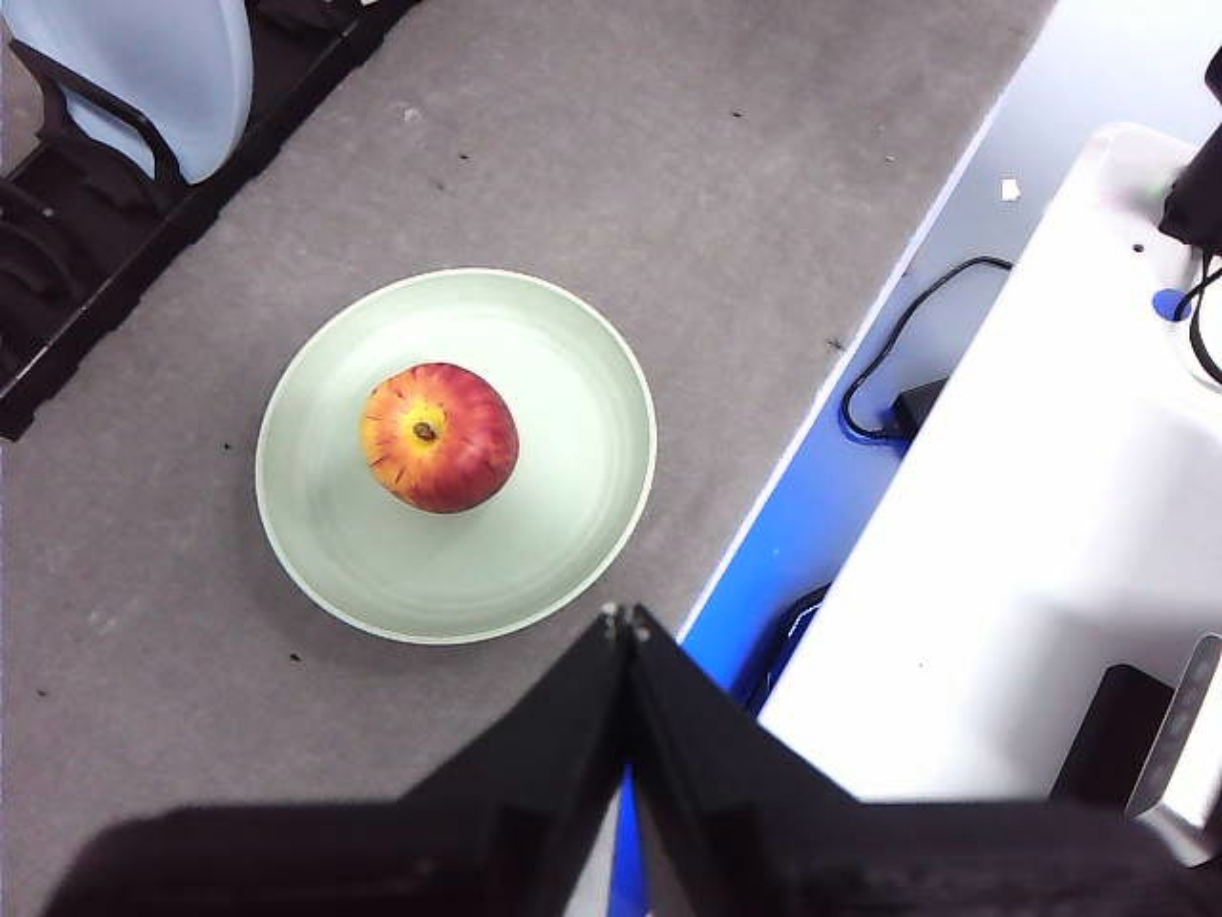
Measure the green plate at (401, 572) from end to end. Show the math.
True size: about 19.9 cm
Edges: (256, 456), (653, 456)
Size in pixels = 653 - 256 = 397 px
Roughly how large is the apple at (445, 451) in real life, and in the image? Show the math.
True size: about 7.1 cm
Edges: (404, 370), (473, 506)
Size in pixels = sqrt((473 - 404)^2 + (506 - 370)^2) = 153 px
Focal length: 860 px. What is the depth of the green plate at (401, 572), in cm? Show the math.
Distance = focal length * true size / size in pixels = 860 * 19.9 / 397 = 43.1 cm
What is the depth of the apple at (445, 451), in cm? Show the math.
Distance = focal length * true size / size in pixels = 860 * 7.1 / 153 = 39.9 cm
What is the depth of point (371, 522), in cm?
44.1
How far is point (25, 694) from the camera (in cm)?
42.6
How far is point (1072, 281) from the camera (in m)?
0.466
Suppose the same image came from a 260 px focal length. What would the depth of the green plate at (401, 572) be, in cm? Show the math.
Distance = focal length * true size / size in pixels = 260 * 19.9 / 397 = 13.0 cm
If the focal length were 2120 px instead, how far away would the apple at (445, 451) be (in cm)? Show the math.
Distance = focal length * true size / size in pixels = 2120 * 7.1 / 153 = 98.4 cm
